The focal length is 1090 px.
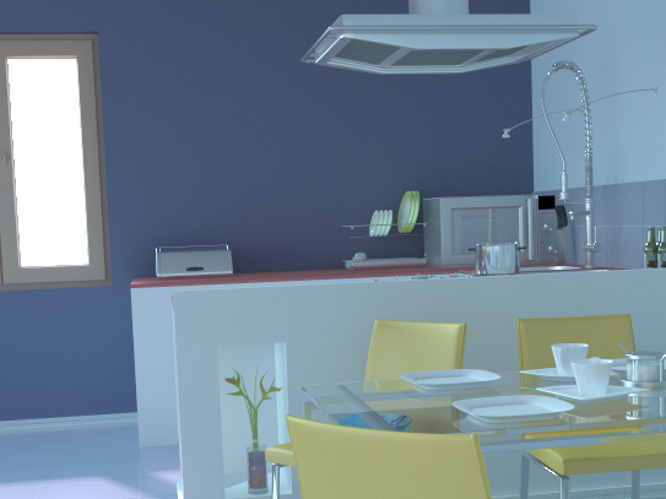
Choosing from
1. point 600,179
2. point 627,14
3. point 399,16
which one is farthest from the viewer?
point 600,179

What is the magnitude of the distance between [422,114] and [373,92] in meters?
0.28

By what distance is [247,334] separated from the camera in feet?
11.3

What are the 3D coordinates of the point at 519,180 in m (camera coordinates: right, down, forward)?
(1.00, -0.37, 5.86)

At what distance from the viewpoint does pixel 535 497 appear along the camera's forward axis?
359cm

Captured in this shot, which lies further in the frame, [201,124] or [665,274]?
[201,124]

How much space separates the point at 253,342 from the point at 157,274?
191cm

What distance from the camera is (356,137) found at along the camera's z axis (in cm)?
571

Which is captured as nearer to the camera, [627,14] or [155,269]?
[627,14]

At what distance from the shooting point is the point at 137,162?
554cm

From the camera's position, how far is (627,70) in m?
4.68

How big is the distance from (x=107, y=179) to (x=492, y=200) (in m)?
1.93

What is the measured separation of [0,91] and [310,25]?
158 cm

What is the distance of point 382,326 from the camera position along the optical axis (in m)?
3.26

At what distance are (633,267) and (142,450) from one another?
7.59ft

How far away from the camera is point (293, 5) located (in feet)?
18.5

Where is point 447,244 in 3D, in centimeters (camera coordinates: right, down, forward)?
(57, -2, 541)

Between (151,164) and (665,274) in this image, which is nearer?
(665,274)

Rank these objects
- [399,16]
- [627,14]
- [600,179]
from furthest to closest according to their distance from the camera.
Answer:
[600,179] → [627,14] → [399,16]

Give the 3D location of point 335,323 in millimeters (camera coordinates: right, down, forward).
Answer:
(8, 236, 3480)

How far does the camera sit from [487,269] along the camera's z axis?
3.73 metres

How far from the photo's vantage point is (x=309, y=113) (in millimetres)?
5671

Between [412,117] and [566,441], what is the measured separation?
12.5ft
